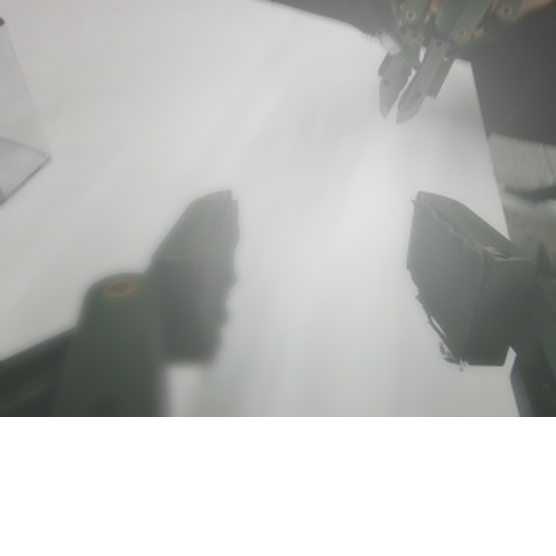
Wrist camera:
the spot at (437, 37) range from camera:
19.1 centimeters
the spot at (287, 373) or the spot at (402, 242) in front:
the spot at (287, 373)
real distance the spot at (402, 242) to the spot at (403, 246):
0.3 centimeters
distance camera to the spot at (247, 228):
23.6 centimeters
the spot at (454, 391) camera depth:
19.2 centimeters
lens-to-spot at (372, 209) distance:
26.7 centimeters
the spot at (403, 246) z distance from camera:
25.1 centimeters
